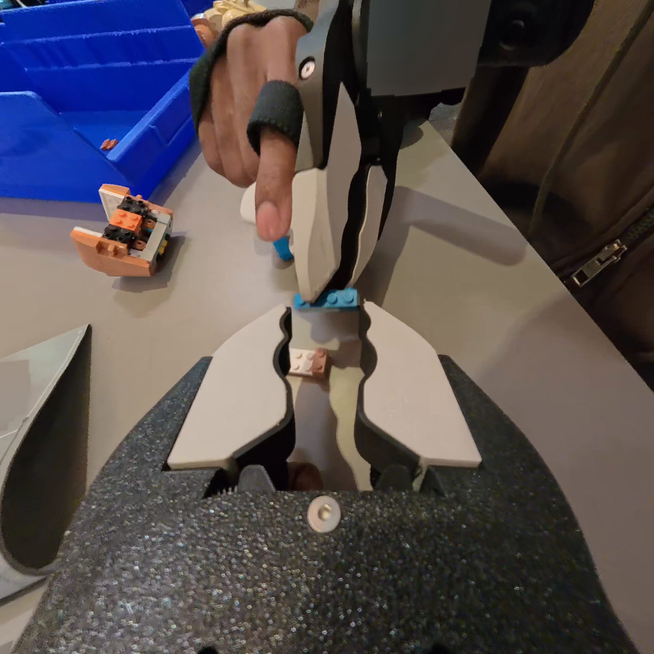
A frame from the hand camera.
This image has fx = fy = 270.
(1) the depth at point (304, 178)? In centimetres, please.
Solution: about 11.6 cm
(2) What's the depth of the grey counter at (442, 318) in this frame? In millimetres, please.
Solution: about 186 mm
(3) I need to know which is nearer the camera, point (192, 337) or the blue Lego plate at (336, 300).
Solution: the blue Lego plate at (336, 300)
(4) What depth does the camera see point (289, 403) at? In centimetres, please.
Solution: about 7.6 cm
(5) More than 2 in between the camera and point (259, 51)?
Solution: yes
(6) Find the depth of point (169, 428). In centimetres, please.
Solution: about 6.9 cm
